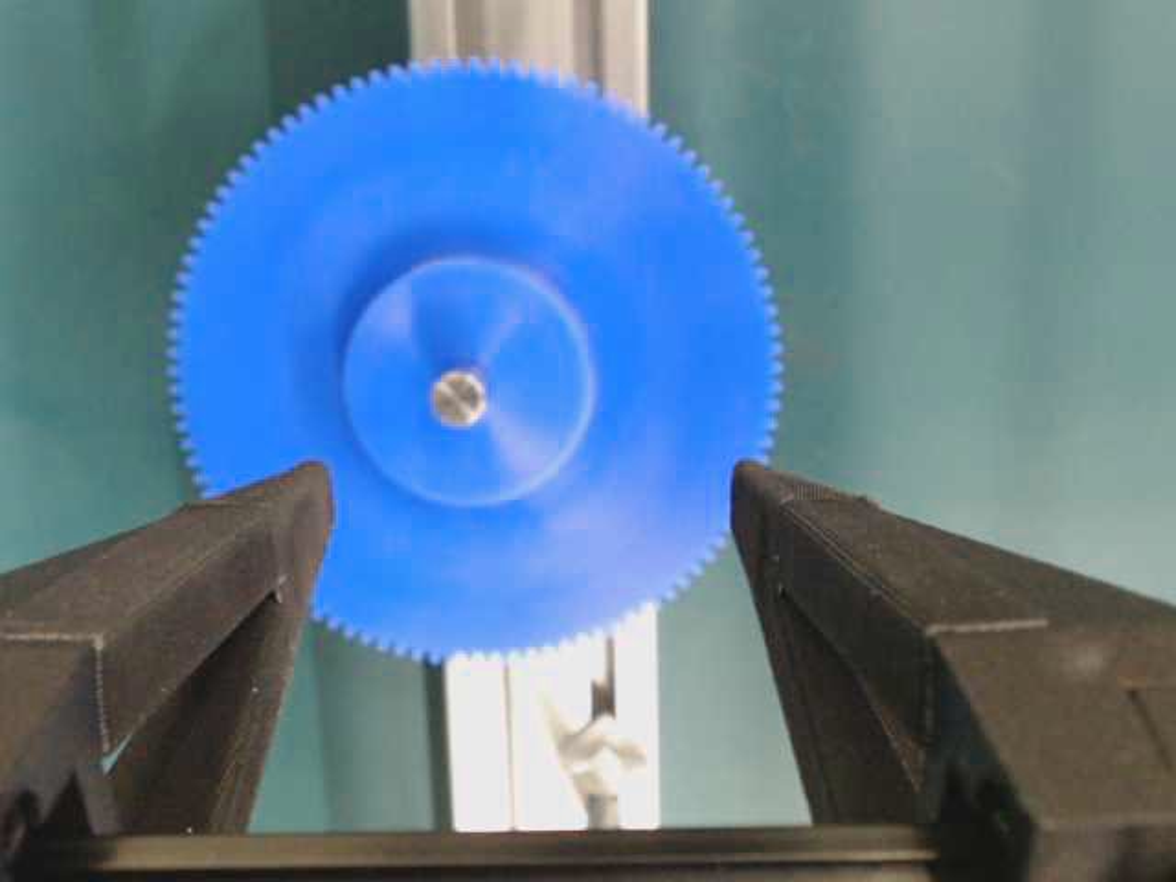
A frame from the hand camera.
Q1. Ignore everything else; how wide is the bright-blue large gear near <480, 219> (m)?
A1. 0.150m

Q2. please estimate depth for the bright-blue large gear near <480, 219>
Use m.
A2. 0.282m

